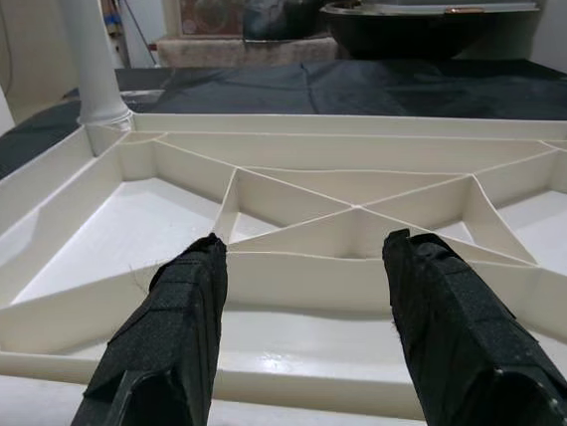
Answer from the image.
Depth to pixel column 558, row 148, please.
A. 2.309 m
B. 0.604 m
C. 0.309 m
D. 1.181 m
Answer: C
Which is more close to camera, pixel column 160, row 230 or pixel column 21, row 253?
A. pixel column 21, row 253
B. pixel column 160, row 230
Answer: A
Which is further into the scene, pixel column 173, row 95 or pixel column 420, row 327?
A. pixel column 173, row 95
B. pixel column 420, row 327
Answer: A
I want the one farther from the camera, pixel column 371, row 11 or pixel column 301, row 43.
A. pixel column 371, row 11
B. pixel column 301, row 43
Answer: B
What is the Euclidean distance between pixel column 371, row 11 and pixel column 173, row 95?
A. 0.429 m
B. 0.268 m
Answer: A
